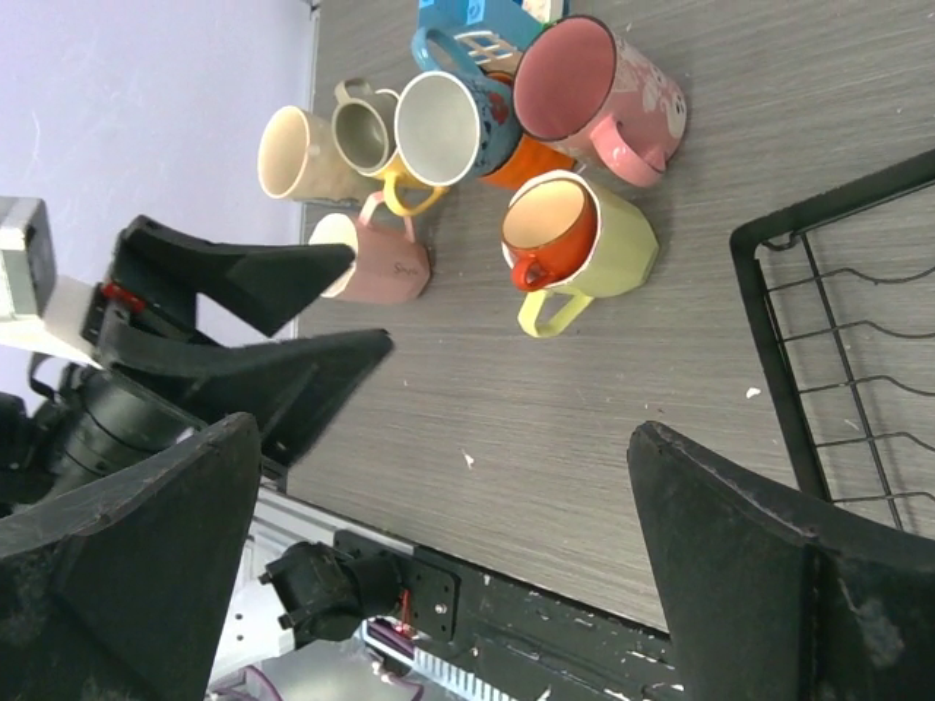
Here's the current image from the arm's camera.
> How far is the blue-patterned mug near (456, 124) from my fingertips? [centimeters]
37.8 cm.
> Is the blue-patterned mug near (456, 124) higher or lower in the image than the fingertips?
Higher.
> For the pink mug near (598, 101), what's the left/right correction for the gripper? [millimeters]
Right by 99 mm.
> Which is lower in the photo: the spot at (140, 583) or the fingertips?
The spot at (140, 583).
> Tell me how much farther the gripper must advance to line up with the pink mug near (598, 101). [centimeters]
31.8 cm.
